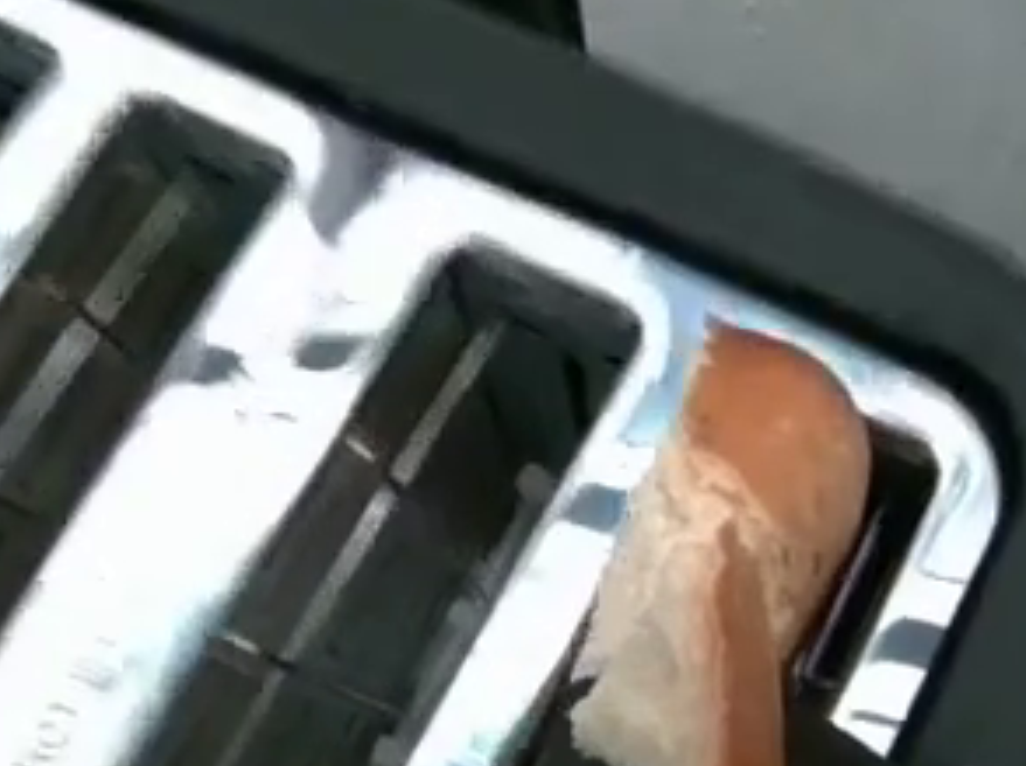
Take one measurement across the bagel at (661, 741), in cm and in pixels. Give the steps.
Real span ≈ 1.7 cm
Edges: (572, 726), (785, 764)
Apparent span = √((785 − 572)² + (764 − 726)²) = 216 px
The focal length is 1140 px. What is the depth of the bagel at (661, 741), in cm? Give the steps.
Depth = focal length × real span ÷ apparent span = 1140 × 1.7 ÷ 216 = 9.0 cm
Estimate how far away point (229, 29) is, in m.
0.156
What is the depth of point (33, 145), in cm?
16.3
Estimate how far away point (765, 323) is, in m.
0.146
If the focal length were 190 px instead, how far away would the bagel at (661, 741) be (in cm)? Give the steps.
Depth = focal length × real span ÷ apparent span = 190 × 1.7 ÷ 216 = 1.5 cm
